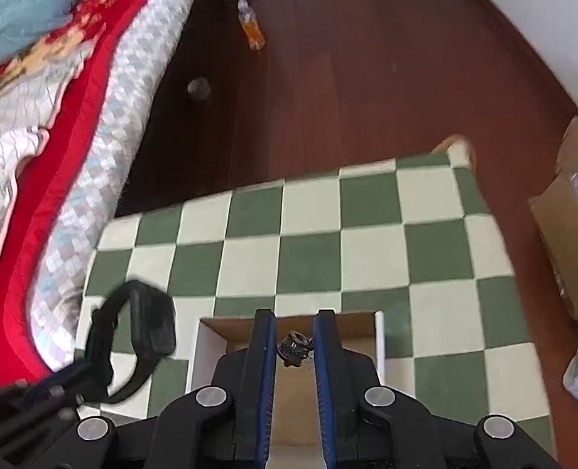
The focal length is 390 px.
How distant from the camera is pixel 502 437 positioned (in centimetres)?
6.2

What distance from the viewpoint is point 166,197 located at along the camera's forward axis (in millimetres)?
1206

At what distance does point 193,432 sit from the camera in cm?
6.8

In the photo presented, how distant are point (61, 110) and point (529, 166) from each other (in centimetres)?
121.6

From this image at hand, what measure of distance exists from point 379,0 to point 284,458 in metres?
1.84

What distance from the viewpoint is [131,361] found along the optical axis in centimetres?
44.0

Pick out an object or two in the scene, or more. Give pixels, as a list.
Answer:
- box (209, 355)

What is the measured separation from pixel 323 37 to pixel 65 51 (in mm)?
1017

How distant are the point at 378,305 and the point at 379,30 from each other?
1.38 metres

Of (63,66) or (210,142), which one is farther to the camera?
(210,142)

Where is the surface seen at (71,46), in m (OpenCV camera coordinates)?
(-0.744, -0.635, 1.057)

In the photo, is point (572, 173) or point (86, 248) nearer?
point (86, 248)

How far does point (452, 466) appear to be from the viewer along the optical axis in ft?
0.21

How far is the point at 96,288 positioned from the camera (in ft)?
1.69

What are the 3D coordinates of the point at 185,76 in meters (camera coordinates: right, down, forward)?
(-0.462, -0.696, 1.570)

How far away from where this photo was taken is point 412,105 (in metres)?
1.14

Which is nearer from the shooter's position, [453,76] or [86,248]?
[86,248]

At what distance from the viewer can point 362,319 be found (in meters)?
0.34
